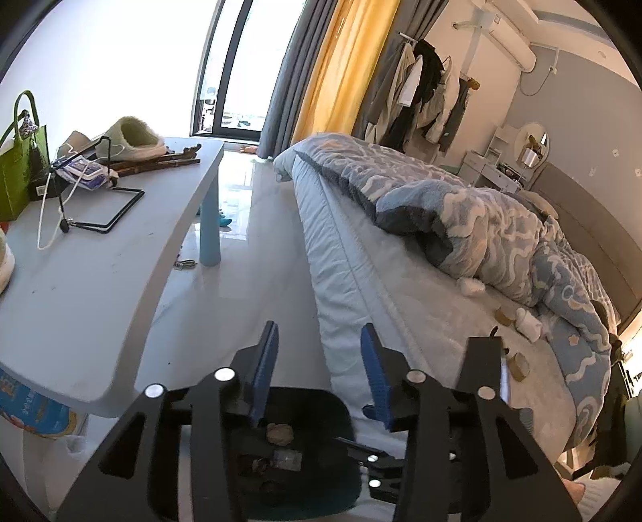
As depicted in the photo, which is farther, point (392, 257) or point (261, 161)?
point (261, 161)

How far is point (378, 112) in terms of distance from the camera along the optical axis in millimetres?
1471

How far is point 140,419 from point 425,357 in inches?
12.39

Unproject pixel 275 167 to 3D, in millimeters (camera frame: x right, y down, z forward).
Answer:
(-240, -546, 1268)

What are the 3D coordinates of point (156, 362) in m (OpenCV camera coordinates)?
(-0.456, 0.268, 0.544)

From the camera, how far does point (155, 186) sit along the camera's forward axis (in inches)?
14.34

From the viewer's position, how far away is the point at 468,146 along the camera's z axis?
2.030 m

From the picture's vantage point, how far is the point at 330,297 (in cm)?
53.0

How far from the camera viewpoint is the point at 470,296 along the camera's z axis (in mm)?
400

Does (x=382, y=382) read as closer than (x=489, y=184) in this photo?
Yes

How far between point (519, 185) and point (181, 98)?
2.831 metres

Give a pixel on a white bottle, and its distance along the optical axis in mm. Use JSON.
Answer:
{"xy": [527, 321], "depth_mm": 371}

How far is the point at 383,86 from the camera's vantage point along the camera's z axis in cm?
133.3

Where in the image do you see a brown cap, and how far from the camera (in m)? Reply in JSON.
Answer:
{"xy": [503, 316], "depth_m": 0.378}

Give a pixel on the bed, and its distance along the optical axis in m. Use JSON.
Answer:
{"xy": [401, 305], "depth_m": 0.356}

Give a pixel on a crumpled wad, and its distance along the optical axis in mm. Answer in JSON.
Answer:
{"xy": [279, 433], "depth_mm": 480}

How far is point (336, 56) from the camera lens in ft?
4.153

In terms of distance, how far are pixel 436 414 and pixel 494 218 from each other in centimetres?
51.4

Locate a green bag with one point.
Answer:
(18, 168)

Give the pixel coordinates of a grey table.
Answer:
(100, 280)

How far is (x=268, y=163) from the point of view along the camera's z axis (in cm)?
177.4

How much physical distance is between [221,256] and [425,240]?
756mm

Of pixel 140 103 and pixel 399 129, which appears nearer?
pixel 140 103
